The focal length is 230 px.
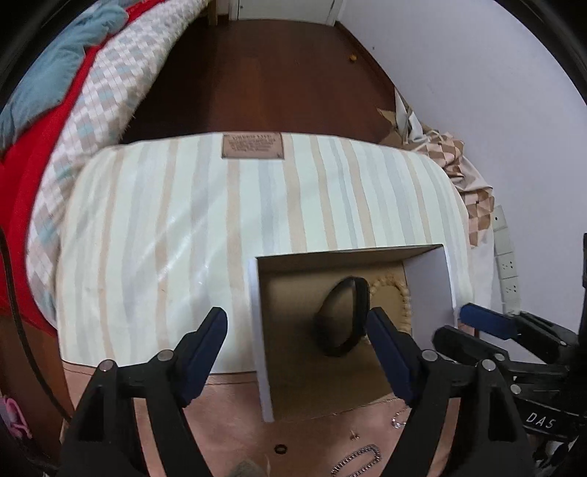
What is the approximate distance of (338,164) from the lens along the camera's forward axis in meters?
0.263

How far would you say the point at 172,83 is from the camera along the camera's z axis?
795 millimetres

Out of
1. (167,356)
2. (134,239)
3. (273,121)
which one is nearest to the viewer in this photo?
(167,356)

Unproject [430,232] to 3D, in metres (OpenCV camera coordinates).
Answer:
(0.185, -0.023, 0.268)

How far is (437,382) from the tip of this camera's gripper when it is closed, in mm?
90

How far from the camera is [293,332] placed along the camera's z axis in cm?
20.7

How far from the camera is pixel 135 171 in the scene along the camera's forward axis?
213mm

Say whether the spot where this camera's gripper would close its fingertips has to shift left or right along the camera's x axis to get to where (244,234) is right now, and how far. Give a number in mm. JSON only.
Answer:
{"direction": "left", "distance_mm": 50}

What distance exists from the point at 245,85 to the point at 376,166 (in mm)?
967

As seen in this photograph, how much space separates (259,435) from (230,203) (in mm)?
250

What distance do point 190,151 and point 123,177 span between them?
3.75 inches

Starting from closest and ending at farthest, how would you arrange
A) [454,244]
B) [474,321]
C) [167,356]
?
[167,356] < [474,321] < [454,244]

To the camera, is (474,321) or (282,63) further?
(282,63)

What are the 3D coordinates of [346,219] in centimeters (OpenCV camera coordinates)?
(5.8, -3.4, 24.8)

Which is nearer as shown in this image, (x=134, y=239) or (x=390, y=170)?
(x=134, y=239)

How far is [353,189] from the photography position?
25.9 cm

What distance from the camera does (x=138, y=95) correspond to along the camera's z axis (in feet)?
0.933

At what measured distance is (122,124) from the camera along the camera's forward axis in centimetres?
26.8

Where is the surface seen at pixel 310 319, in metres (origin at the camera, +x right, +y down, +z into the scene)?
(0.015, 0.069, 0.213)

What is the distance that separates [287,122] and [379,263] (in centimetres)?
82.9

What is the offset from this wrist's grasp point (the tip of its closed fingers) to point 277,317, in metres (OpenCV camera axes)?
(-0.017, 0.031, 0.077)

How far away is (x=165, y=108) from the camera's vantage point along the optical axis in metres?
0.751

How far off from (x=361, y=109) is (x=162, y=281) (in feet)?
3.814

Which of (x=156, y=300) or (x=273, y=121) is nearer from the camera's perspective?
(x=156, y=300)

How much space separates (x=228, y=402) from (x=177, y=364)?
15.5 centimetres

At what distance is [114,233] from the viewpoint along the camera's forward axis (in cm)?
19.3

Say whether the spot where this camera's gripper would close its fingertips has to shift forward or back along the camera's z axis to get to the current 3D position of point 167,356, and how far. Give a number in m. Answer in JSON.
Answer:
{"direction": "back", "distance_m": 0.060}
